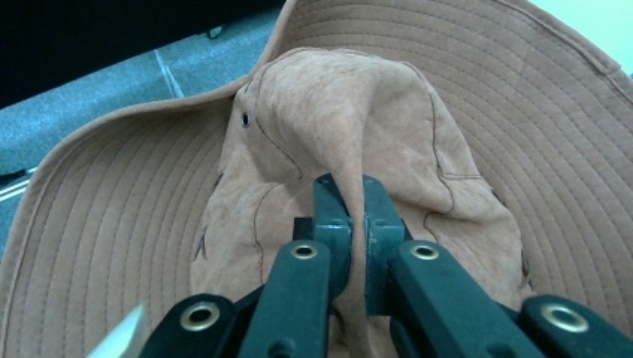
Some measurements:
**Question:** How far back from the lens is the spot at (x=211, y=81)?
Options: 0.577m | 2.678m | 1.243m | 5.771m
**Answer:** 1.243m

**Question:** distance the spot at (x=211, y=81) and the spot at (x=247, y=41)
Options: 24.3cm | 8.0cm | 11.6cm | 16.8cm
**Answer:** 24.3cm

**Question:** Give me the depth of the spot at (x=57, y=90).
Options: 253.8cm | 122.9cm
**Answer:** 122.9cm

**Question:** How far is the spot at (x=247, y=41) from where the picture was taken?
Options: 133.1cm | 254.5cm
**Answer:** 133.1cm

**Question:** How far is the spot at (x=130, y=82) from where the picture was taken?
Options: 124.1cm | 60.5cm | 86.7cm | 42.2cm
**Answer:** 124.1cm

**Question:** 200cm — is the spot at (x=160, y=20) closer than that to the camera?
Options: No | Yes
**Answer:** Yes

